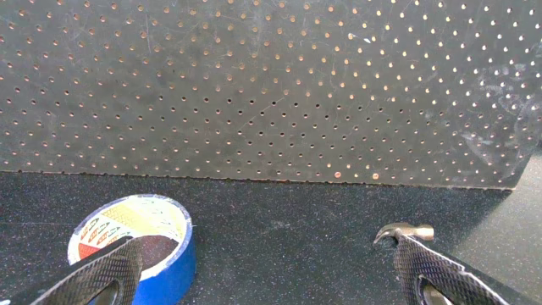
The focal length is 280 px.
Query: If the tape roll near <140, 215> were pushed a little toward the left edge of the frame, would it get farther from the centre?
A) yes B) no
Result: A
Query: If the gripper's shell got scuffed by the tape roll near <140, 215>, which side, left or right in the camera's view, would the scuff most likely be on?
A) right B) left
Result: B
